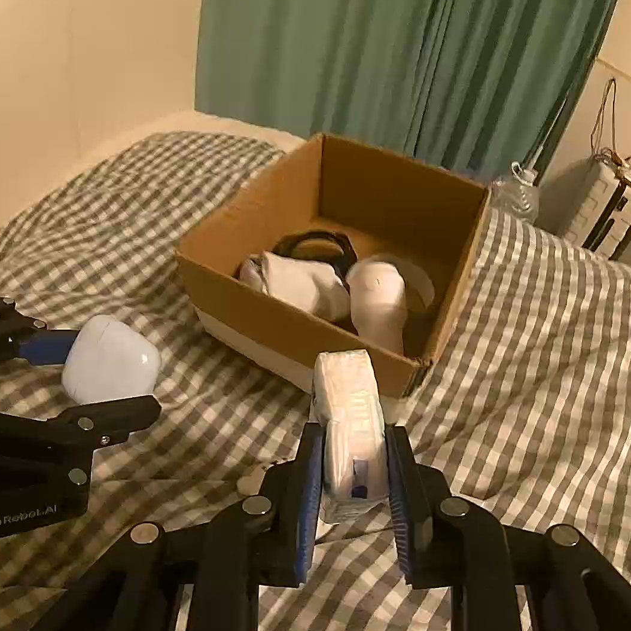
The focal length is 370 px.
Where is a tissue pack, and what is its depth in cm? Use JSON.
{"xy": [348, 417], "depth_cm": 11.1}
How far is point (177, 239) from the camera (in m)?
0.36
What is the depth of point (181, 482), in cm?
22.0
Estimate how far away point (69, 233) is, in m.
0.30
